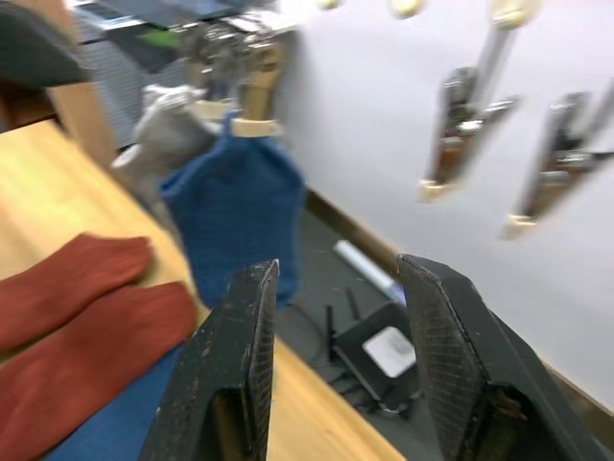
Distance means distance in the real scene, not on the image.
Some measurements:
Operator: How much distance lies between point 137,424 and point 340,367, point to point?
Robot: 0.775 m.
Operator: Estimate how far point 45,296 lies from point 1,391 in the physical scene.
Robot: 0.090 m.
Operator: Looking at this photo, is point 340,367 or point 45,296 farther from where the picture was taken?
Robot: Point 340,367.
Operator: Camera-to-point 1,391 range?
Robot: 0.276 m.
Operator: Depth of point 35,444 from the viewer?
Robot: 0.257 m.
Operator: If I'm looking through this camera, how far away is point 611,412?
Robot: 0.823 m.
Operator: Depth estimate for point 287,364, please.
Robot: 0.320 m.
